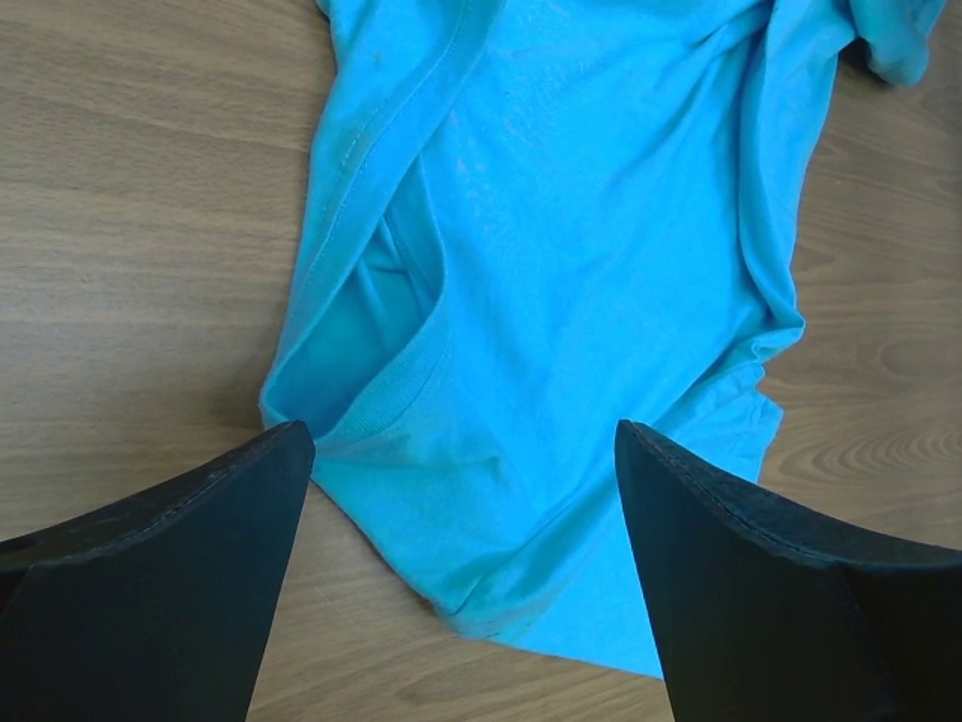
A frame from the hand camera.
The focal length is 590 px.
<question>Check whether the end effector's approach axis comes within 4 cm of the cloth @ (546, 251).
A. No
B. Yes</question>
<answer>A</answer>
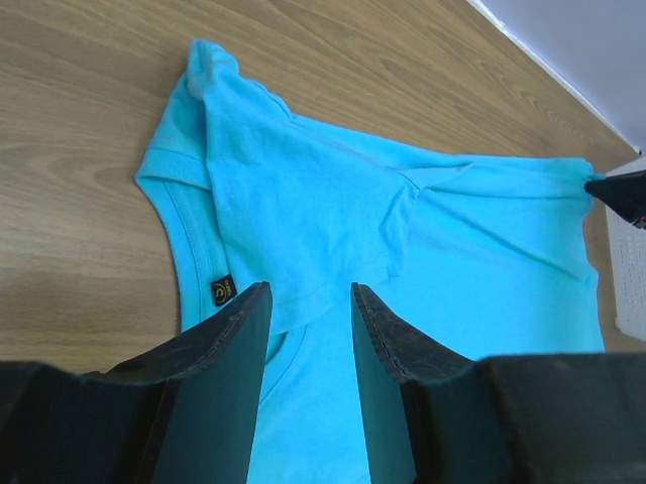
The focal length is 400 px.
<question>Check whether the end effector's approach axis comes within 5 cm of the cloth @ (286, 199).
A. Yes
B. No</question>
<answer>B</answer>
